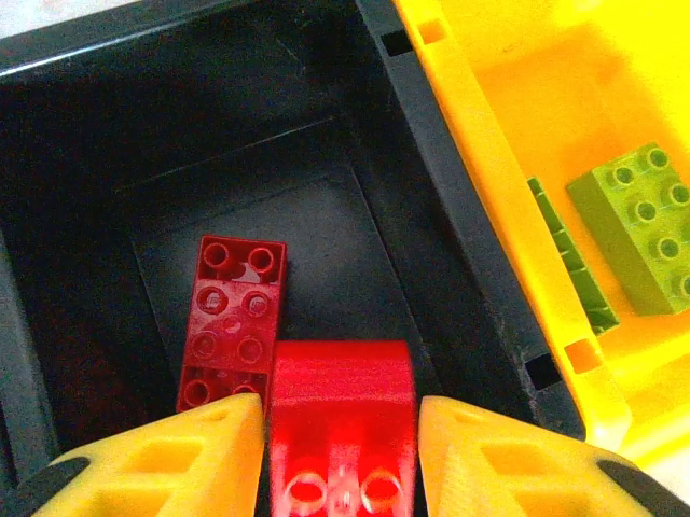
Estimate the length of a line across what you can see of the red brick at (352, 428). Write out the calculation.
Real span: about 2.8 cm
Endpoints: (270, 428), (416, 428)
Span in the image = 416 - 270 = 146 px
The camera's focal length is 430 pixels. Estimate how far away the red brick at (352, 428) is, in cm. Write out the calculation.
Depth = focal length * real span / span in the image = 430 * 2.8 / 146 = 8.2 cm
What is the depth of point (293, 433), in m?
0.080
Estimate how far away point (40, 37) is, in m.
0.107
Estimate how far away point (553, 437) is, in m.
0.071
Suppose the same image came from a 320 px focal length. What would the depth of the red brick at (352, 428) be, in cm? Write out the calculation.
Depth = focal length * real span / span in the image = 320 * 2.8 / 146 = 6.1 cm
